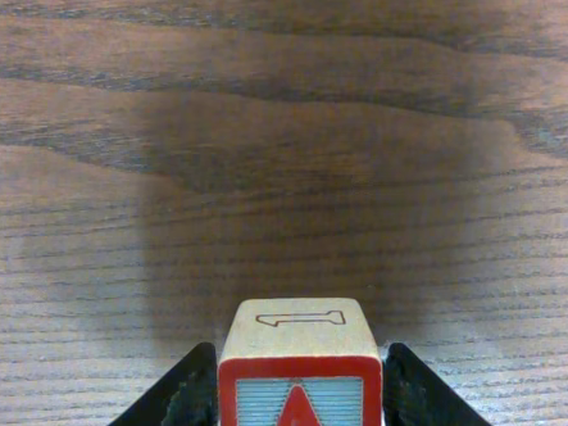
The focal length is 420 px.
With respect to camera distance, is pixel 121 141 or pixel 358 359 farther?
pixel 121 141

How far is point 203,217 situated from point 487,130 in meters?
0.070

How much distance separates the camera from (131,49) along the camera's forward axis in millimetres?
95

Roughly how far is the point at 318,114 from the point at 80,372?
88mm

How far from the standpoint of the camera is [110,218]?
10.1cm

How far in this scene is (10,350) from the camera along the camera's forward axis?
4.18 inches

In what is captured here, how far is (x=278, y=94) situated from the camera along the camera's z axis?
9.6cm

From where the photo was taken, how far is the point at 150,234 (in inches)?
3.97

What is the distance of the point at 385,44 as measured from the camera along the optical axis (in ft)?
0.306

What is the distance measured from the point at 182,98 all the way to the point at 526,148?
3.17 inches

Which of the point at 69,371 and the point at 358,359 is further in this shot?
the point at 69,371

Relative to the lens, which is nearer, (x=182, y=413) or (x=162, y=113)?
(x=182, y=413)

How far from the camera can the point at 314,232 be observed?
0.328 ft

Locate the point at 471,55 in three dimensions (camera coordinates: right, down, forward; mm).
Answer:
(42, -36, 93)

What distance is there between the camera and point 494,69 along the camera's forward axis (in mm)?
93

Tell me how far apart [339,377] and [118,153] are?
70 mm

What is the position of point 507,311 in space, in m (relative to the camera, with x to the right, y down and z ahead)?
(0.056, 0.025, 0.101)

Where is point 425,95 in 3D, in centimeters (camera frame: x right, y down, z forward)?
(3.2, -2.7, 9.5)

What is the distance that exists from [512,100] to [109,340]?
0.113 meters

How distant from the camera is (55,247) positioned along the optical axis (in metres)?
0.102

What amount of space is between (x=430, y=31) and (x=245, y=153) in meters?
0.050
